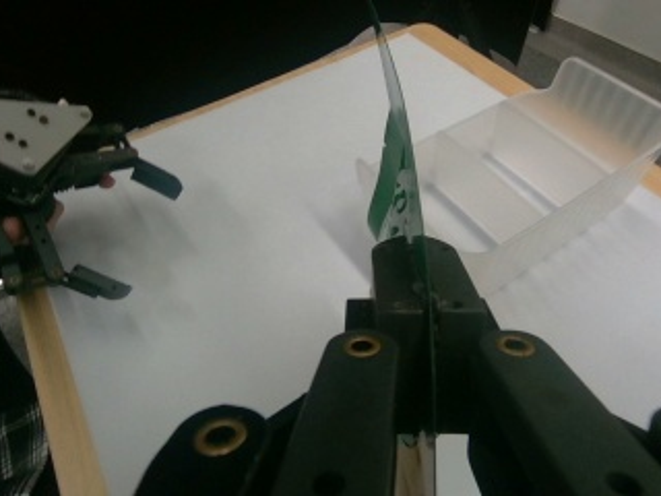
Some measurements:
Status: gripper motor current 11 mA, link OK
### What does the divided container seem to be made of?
Translucent plastic

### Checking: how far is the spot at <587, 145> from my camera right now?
about 0.410 m

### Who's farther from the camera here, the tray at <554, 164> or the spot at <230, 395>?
the tray at <554, 164>

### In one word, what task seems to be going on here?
Sorting

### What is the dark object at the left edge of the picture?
It is another mechanical gripper with two open fingers.

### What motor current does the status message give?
11 mA

